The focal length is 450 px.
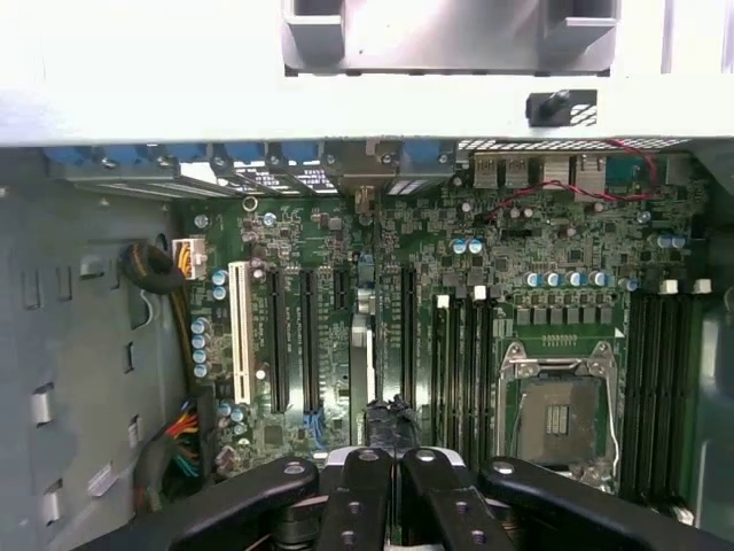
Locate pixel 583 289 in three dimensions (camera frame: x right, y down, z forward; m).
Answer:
(0.135, 0.006, 0.279)

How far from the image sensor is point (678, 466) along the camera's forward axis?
291 mm

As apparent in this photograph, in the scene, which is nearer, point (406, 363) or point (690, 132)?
point (690, 132)

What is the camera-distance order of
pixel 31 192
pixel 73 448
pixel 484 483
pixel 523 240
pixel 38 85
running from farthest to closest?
pixel 523 240 → pixel 73 448 → pixel 31 192 → pixel 38 85 → pixel 484 483

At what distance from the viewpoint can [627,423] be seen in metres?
0.287

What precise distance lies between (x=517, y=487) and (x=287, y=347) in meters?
0.206

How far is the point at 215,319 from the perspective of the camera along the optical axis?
0.279 m

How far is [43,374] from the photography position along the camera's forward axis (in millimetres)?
164

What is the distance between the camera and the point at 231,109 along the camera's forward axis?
123mm

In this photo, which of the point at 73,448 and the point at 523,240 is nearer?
the point at 73,448

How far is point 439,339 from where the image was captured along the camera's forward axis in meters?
0.280

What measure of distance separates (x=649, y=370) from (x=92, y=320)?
31.4cm

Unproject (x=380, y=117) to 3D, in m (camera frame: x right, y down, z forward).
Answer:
(0.004, -0.045, 0.124)

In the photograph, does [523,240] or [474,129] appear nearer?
[474,129]

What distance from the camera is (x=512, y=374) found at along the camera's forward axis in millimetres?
284

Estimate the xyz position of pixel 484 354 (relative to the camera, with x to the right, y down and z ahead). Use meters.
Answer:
(0.074, 0.046, 0.282)

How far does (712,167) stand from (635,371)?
0.129 m

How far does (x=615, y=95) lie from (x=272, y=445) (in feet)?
0.865

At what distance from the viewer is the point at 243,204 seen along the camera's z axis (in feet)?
0.892

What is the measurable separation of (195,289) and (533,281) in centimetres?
20.7

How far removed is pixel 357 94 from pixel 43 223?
127 mm

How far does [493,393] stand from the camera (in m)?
0.286

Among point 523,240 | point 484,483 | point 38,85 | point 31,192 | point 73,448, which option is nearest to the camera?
point 484,483
